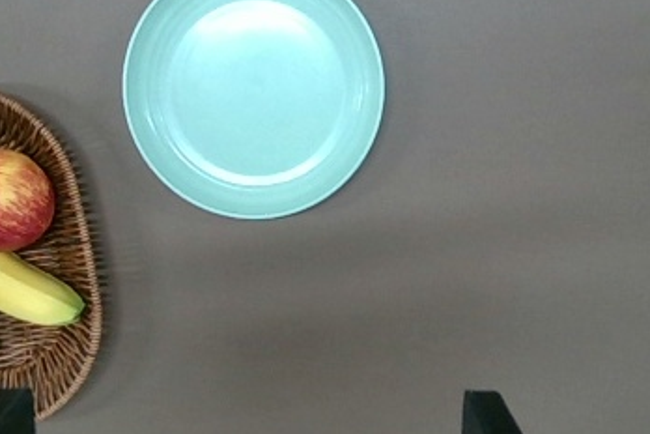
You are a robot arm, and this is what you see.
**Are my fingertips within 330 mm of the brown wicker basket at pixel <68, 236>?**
No

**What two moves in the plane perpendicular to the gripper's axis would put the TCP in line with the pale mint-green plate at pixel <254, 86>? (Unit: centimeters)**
Left: 2.3 cm / up: 6.1 cm

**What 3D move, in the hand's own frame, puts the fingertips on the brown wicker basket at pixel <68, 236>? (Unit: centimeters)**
Left: 17.0 cm / down: 5.5 cm / forward: 39.8 cm

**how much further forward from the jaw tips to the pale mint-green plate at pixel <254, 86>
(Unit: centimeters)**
Approx. 40.5 cm

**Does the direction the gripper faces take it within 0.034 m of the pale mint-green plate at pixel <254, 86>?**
No

